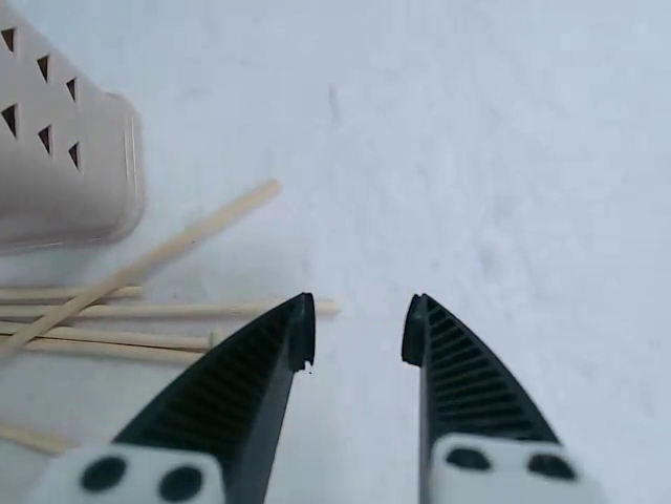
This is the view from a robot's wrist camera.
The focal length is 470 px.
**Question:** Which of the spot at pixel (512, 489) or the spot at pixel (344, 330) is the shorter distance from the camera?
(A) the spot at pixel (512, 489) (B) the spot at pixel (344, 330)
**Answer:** (A) the spot at pixel (512, 489)

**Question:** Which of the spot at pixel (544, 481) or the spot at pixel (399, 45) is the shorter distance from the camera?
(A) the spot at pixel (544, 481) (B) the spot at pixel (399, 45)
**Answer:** (A) the spot at pixel (544, 481)

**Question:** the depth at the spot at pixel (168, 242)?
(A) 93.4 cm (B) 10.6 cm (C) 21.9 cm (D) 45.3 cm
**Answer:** (C) 21.9 cm

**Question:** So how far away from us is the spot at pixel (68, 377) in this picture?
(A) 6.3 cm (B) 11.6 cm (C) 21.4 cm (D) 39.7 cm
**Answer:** (C) 21.4 cm

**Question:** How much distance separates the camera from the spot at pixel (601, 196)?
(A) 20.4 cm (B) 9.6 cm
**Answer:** (A) 20.4 cm

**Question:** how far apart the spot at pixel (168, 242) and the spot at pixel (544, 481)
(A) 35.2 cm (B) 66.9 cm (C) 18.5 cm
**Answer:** (C) 18.5 cm

